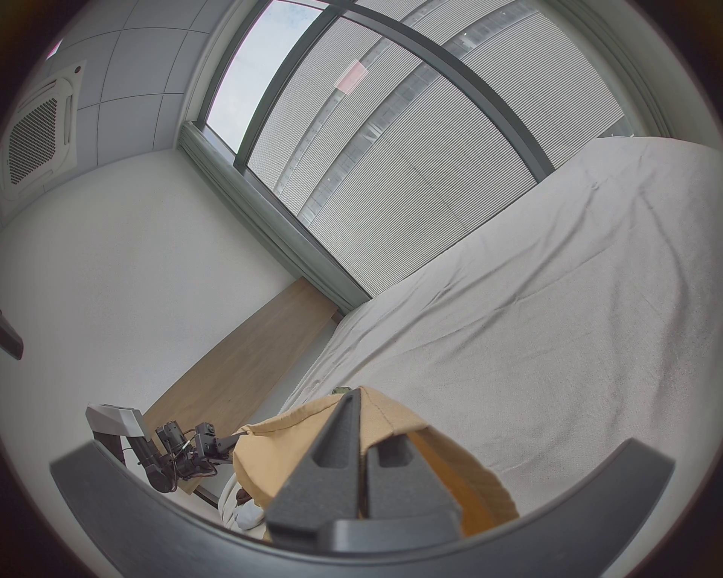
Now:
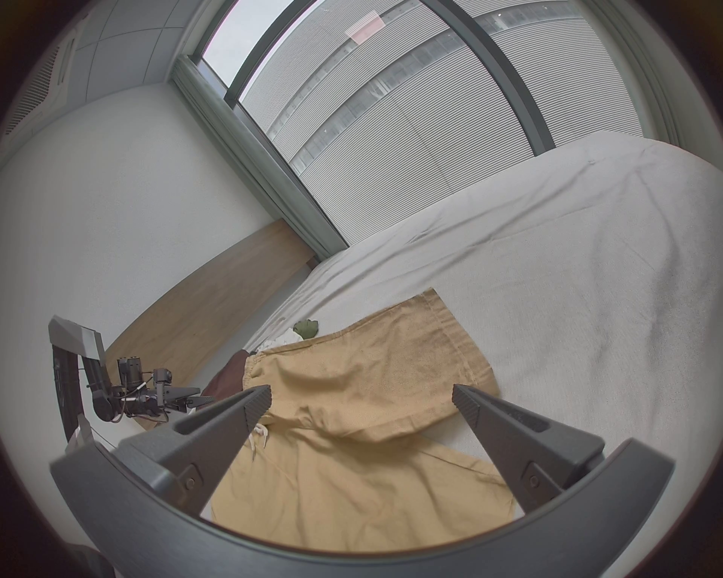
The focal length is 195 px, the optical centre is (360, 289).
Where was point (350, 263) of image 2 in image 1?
[377, 320]
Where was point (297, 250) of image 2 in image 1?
[321, 306]
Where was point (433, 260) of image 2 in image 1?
[464, 323]
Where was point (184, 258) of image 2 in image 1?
[213, 325]
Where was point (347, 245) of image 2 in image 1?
[369, 296]
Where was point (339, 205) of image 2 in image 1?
[356, 259]
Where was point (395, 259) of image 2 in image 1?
[424, 319]
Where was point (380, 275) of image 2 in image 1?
[413, 338]
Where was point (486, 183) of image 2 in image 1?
[497, 223]
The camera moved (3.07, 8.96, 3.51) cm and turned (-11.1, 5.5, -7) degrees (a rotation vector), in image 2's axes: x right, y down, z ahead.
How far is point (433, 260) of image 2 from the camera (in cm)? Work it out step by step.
In image 1: (464, 323)
Lens distortion: too large to triangulate
Depth by eye ≈ 43.5 cm
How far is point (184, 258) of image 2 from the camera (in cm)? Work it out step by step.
In image 1: (213, 325)
Lens distortion: too large to triangulate
Depth by eye ≈ 85.9 cm
